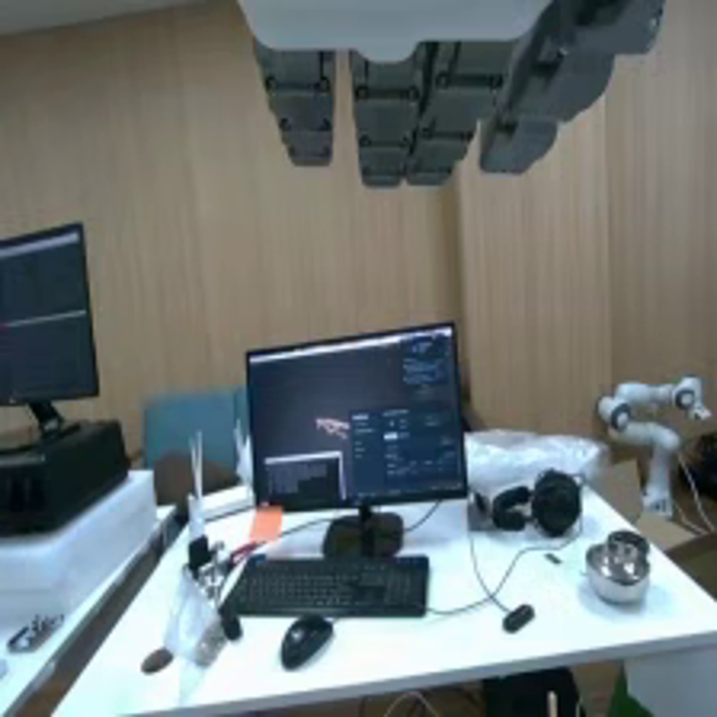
1. Scanning the photo from its right edge to its left, does the centre come before or after the metal pot at (x=616, y=571)?
after
2. Which side of the photo is the metal pot at (x=616, y=571) not on, right or left?
left
3. If a claw at its widest opening fit the metal pot at (x=616, y=571) with no room to spare, could it pick up the monitor?
no
